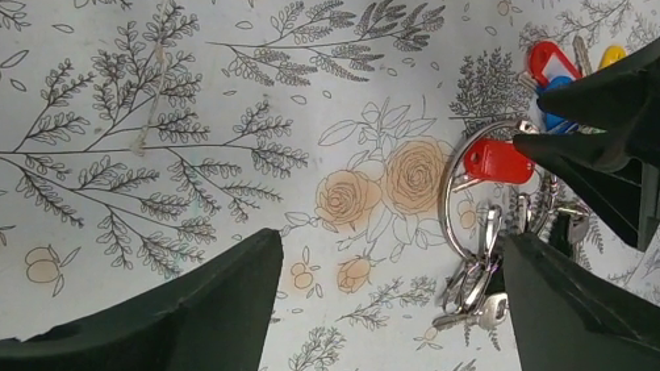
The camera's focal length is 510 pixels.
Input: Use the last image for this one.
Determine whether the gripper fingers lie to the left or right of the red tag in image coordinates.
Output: Left
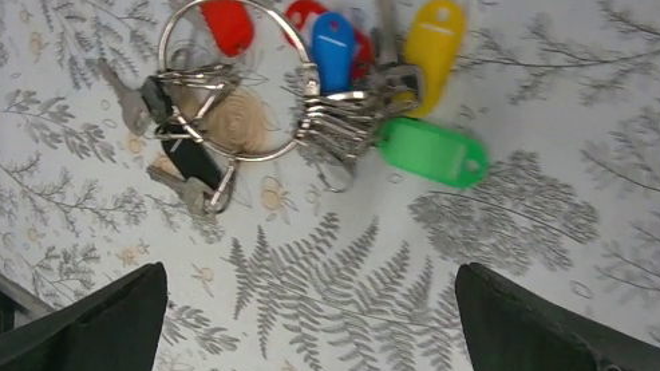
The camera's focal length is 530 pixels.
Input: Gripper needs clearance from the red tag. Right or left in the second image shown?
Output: Right
